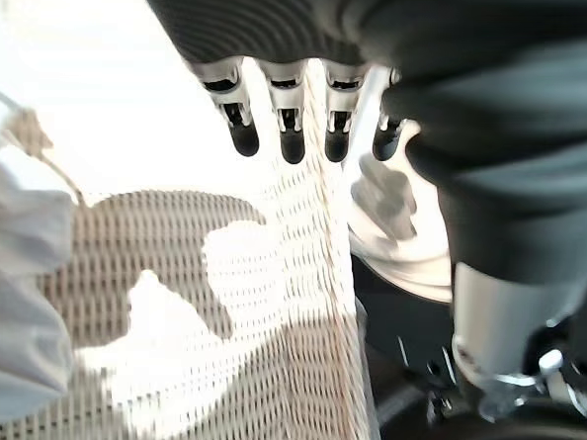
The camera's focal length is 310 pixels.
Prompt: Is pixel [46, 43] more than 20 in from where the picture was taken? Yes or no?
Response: no

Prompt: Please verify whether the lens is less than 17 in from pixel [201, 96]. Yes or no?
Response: yes

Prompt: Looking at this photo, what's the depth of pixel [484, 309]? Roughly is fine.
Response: 3 in

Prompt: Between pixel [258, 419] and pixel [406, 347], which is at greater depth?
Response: pixel [406, 347]

